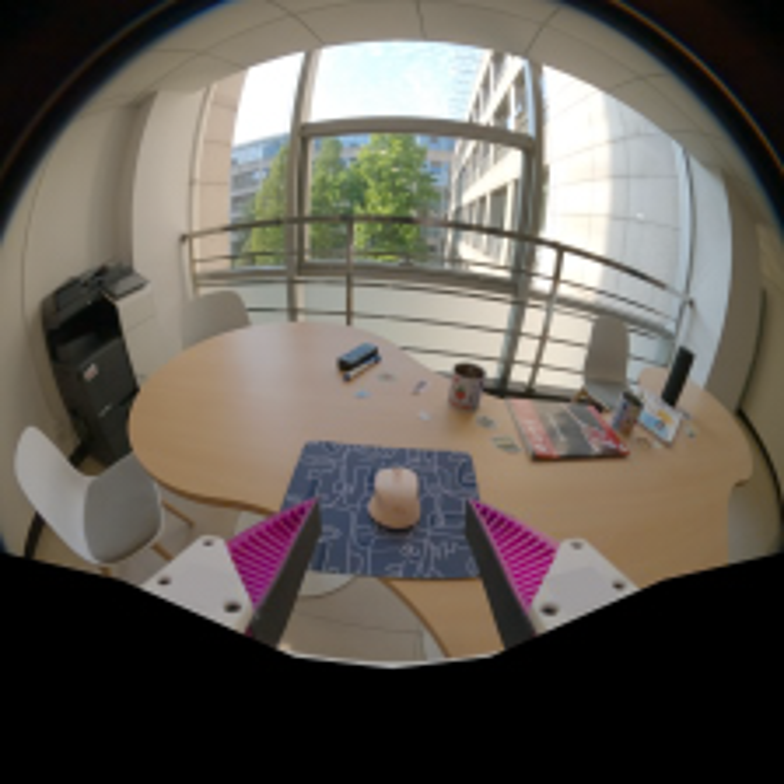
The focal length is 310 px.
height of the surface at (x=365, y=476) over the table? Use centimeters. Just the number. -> 0.0
